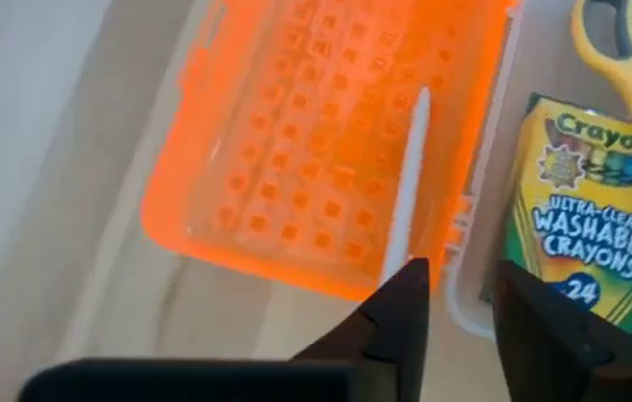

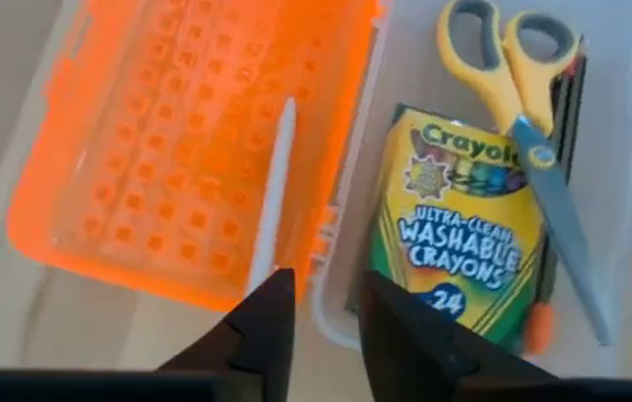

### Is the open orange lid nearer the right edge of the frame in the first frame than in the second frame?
yes

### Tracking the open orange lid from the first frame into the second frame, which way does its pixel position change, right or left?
left

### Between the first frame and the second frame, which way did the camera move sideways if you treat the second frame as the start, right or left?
left

